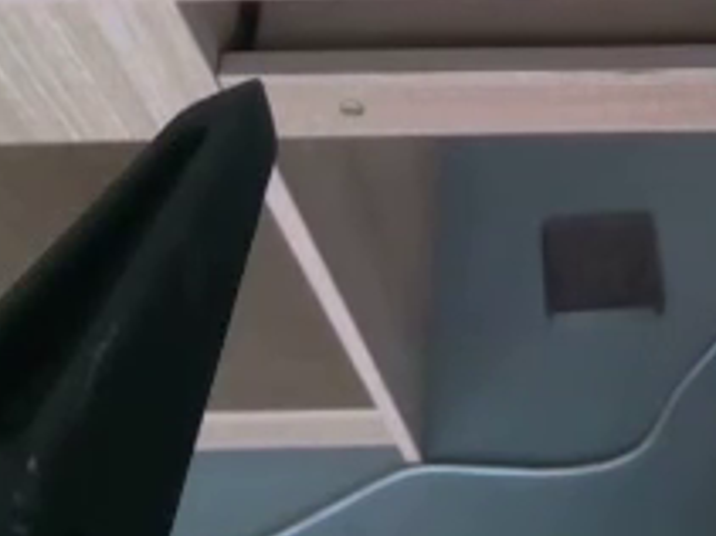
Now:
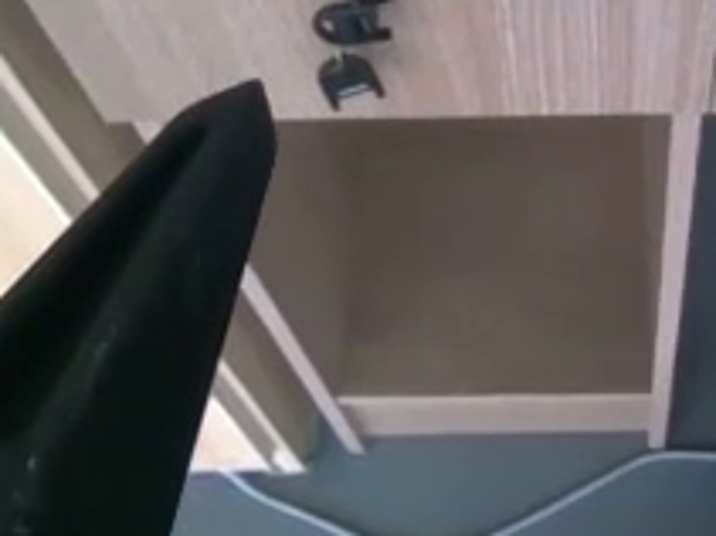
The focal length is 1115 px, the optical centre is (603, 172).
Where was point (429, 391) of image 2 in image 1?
hidden
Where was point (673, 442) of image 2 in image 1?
[429, 456]
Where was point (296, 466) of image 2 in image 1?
hidden
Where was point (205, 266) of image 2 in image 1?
on the gripper
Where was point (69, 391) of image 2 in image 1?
on the gripper
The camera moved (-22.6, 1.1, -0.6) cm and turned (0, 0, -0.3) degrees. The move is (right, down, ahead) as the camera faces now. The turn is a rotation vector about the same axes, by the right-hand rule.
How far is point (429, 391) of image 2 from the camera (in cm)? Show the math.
Match in image 1: hidden, so can't triangulate
Estimated depth ≈ 95.1 cm
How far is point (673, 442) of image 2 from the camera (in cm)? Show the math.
Match in image 1: (429, 456)
Lens distortion: small
Corrected for the turn = (429, 456) rotated by (0, 0, 0.3) degrees = (428, 455)
Parallax in x = 428 - 673 = -245 px
Pixels from centre = 428 - 603 = -175 px
Depth = (focal length × move right - pixels from centre × move ahead) / parallax = (1115 × (-22.6) - (-175) × (-0.6)) / (-245) = (-25199 - 105) / (-245) = -25304 / (-245) = 103.3 cm
